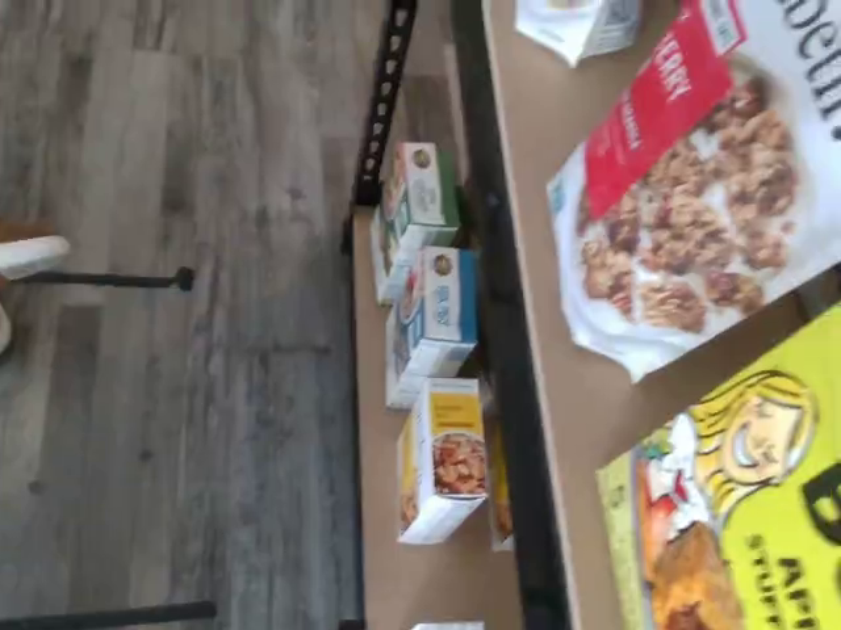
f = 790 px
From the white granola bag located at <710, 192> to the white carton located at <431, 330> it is 23.6 inches.
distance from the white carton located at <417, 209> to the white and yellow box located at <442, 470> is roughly 12.7 inches
